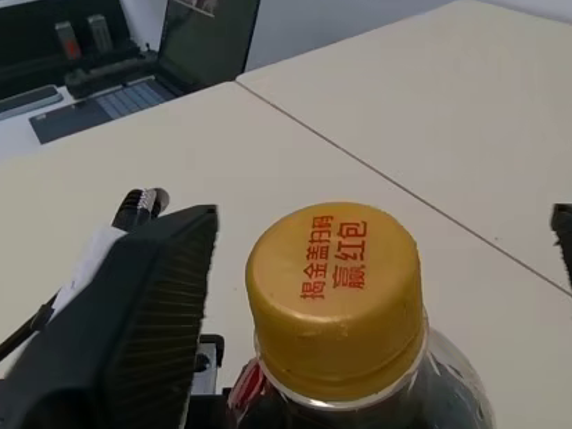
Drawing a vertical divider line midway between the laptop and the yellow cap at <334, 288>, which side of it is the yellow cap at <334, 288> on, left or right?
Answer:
right
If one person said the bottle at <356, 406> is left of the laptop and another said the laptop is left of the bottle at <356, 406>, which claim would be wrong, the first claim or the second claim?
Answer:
the first claim
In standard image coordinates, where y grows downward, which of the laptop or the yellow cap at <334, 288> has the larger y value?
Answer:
the yellow cap
